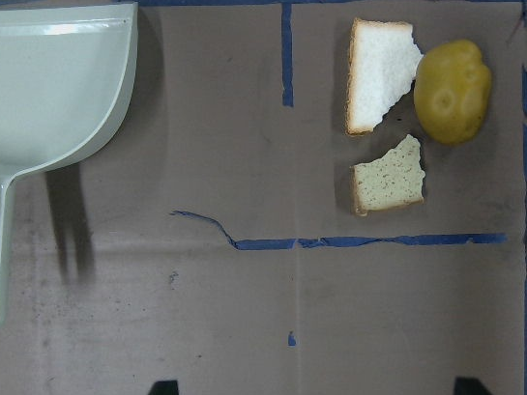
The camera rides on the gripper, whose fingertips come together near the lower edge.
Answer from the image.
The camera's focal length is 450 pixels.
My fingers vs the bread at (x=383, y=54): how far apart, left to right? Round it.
right by 0.08 m
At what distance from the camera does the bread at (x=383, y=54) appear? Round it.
0.42 m
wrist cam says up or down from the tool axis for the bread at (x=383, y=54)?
up
